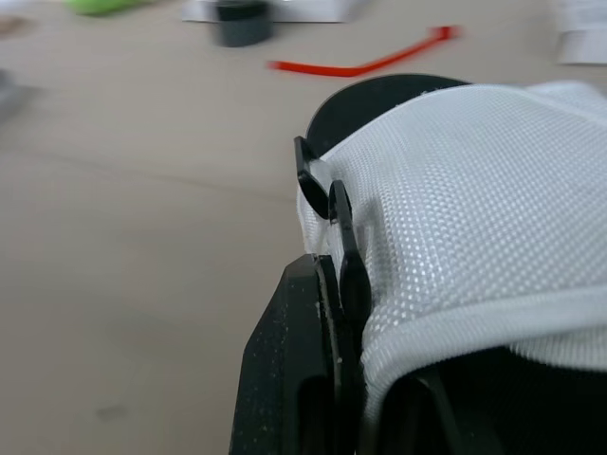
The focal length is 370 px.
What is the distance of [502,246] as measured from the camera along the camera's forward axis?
64 millimetres

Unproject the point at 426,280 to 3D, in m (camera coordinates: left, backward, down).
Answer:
(-0.021, -0.063, 0.009)

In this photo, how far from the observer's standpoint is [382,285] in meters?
0.066

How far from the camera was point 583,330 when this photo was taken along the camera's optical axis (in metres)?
0.057

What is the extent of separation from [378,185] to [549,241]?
0.036 m

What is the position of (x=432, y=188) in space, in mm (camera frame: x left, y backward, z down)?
(-27, -78, -8)

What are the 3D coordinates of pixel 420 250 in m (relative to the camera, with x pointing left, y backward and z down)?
(-0.021, -0.067, 0.004)

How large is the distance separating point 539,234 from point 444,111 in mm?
53

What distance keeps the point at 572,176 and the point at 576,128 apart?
0.81 inches

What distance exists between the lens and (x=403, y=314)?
2.37 inches

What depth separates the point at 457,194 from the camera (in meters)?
0.075

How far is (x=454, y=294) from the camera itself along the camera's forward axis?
5.9 cm

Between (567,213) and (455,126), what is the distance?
0.039 meters

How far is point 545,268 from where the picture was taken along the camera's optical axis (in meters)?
0.061

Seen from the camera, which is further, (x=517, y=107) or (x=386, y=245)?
(x=517, y=107)

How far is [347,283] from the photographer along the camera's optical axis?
6.2 cm

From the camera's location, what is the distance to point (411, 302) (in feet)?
0.200

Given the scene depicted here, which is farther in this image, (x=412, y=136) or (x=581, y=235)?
(x=412, y=136)

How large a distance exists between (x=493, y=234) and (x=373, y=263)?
0.022m

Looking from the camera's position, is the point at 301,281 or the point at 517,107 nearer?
the point at 301,281

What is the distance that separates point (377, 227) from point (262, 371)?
0.036m
